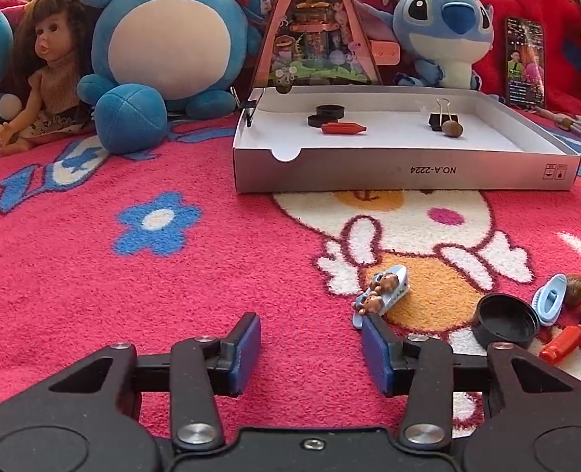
Prompt: Which one is closer up, the spot at pixel [327, 22] or the white box at [403, 170]? Reply in plain English.
Response: Measured from the camera, the closer of the spot at pixel [327, 22] and the white box at [403, 170] is the white box at [403, 170].

Prompt: I want the one farther from the camera, the spot at pixel [280, 98] or the spot at pixel [299, 229]. Reply in plain English.
Response: Of the spot at pixel [280, 98] and the spot at pixel [299, 229], the more distant from the viewpoint is the spot at pixel [280, 98].

Prompt: camera to the spot at pixel [257, 71] distance pls
Answer in centimeters. Reply in plain English.
Response: Along the camera's viewing axis, the spot at pixel [257, 71] is 46.5 cm out.

Prompt: Tell me the distance from the viewpoint to the spot at pixel [395, 217]. Answer in centimeters. Reply in plain English.
Response: The spot at pixel [395, 217] lies at roughly 25.3 cm from the camera.

Prompt: Given 20 cm, is the spot at pixel [369, 77] nearer the camera than that?
Response: No.

Prompt: Please tell me the depth of the spot at pixel [31, 192] as seen from the camera. Answer in centimeters. Reply in plain English.
Response: Looking through the camera, the spot at pixel [31, 192] is about 30.7 cm away.

